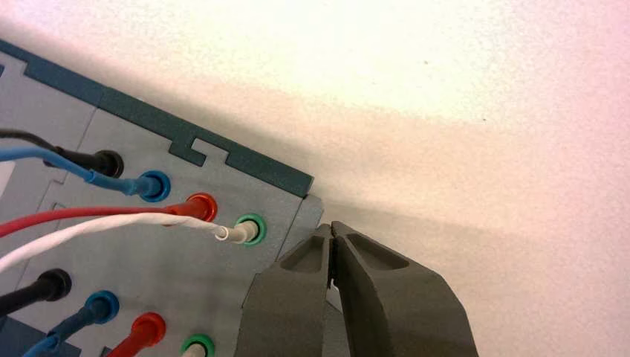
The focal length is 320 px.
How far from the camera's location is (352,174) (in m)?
0.225

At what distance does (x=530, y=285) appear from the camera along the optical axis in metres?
0.221

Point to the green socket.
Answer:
[262,229]

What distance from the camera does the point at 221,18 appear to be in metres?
0.228

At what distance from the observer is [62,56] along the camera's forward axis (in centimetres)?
23.0

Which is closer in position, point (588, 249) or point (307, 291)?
point (307, 291)

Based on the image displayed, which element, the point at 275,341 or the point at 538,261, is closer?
the point at 275,341

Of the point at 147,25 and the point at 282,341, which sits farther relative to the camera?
the point at 147,25

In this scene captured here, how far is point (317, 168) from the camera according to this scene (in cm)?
22.5

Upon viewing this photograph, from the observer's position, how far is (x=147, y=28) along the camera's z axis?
0.229 metres

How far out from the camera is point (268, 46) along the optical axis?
227mm

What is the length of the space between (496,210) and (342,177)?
11.1 cm

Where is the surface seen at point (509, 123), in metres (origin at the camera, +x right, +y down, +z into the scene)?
(0.142, -0.040, 0.224)

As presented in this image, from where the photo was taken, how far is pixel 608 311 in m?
0.219

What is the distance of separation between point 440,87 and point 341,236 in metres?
0.161

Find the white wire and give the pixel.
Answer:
(109, 222)

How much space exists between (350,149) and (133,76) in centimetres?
16.7

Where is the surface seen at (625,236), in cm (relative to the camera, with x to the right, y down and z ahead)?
(22.1, 3.9, 22.0)

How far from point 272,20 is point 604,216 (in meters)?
0.274
